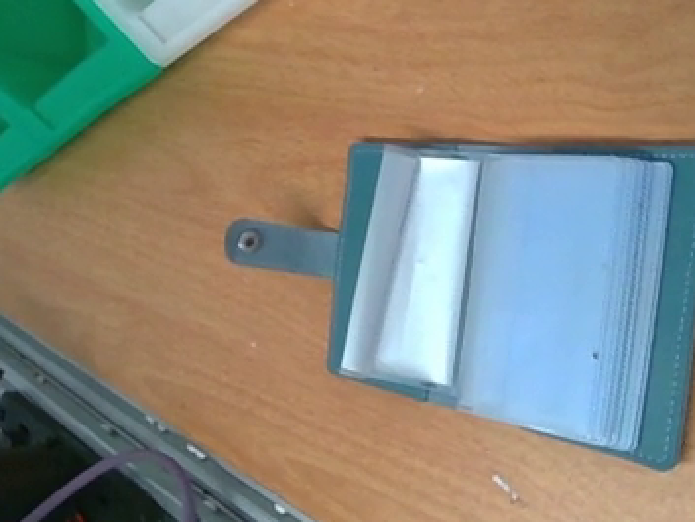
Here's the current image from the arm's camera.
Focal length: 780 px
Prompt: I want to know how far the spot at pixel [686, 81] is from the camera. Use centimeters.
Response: It's about 25.3 cm away.

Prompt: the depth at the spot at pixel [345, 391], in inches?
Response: Around 13.8 in.

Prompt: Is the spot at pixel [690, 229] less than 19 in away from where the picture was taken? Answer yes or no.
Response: yes

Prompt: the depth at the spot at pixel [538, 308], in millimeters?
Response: Estimated at 272 mm.

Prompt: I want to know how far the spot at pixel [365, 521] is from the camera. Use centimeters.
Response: Depth: 33.8 cm.

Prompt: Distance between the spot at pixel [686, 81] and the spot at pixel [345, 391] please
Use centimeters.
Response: They're about 18.9 cm apart.

